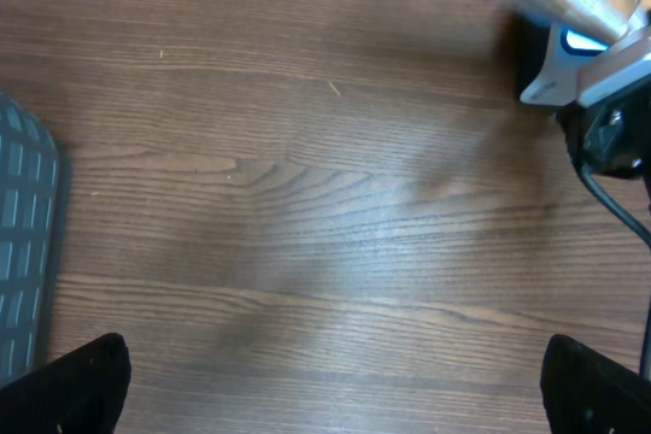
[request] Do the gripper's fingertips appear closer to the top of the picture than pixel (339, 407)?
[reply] yes
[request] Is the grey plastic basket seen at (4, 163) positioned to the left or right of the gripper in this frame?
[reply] left
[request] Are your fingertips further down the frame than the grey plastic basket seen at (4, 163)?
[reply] yes
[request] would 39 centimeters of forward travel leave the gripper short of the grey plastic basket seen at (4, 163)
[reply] no
